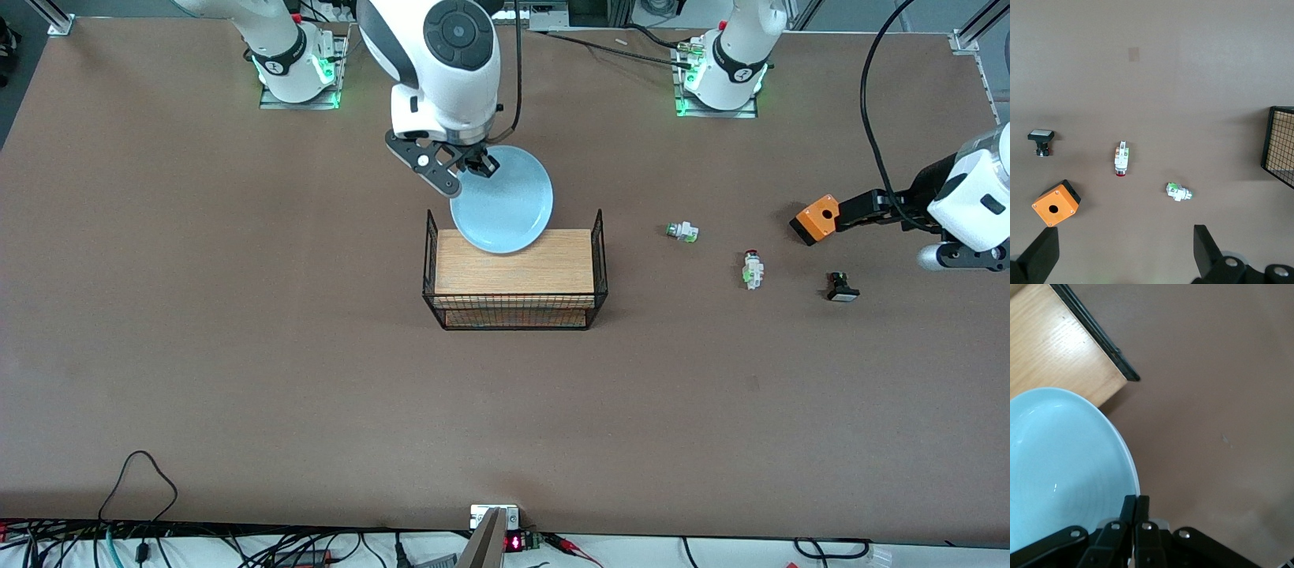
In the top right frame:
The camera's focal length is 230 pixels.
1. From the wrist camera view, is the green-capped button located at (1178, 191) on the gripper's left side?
Nope.
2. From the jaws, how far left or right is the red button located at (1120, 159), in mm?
39 mm left, more or less.
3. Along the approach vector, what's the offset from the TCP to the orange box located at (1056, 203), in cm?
Close to 35.6 cm.
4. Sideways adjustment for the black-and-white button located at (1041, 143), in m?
About 0.223 m left.
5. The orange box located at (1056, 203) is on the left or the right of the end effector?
Hmm, left.
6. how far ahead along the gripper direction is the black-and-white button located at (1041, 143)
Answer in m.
Looks like 0.370 m.
